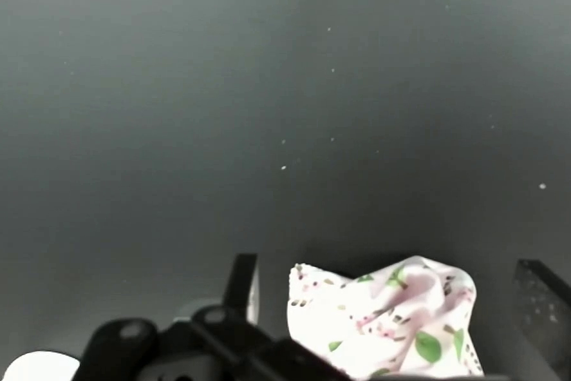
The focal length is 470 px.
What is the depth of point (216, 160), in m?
0.24
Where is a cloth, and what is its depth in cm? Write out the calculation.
Position in the image: (380, 322)
Edge pixels: (288, 326), (470, 314)
Size in the image = √((470 - 288)² + (326 - 314)²) = 182 px
Real size ≈ 9.1 cm
Distance = focal length × real size / size in the image = 470 × 9.1 / 182 = 23.5 cm
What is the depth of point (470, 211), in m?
0.23
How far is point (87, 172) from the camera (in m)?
0.26
